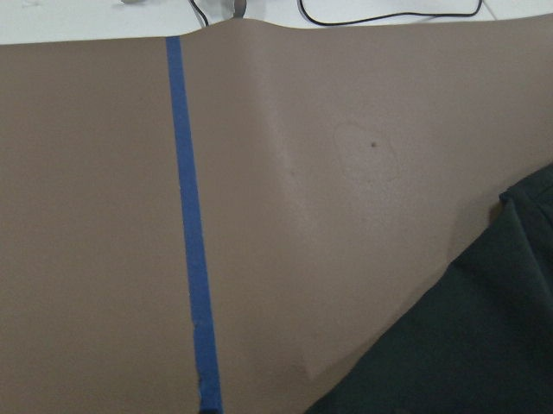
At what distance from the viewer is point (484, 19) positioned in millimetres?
520

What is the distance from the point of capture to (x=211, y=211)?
8.97 inches

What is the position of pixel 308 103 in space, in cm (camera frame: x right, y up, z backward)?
(2.2, 7.3, -27.4)

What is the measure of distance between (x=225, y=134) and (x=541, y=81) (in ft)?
0.813

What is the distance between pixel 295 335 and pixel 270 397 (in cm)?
3.1

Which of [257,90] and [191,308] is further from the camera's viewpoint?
[257,90]

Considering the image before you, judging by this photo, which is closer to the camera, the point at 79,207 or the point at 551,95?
the point at 79,207

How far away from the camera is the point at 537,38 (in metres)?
0.334

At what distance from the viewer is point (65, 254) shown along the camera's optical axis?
0.683 ft

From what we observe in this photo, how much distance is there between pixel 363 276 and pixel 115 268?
0.131 m

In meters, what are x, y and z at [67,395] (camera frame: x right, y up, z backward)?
(-0.093, -0.083, -0.177)

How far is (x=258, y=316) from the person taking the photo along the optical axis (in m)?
0.202

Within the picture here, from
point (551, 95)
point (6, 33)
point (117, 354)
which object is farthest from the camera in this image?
point (6, 33)

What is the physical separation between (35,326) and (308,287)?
0.133 metres

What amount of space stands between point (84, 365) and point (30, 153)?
13.0cm

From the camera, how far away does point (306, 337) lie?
7.85 inches

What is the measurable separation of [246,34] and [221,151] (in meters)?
0.106

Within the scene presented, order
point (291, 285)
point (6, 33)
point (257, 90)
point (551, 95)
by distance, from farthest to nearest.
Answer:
point (6, 33)
point (551, 95)
point (257, 90)
point (291, 285)

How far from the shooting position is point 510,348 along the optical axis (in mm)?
203

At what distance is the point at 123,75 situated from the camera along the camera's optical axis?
0.888 ft

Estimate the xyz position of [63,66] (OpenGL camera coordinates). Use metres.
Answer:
(-0.143, 0.096, -0.269)

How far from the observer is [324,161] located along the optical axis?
0.252 meters

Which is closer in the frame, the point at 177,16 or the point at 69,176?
the point at 69,176
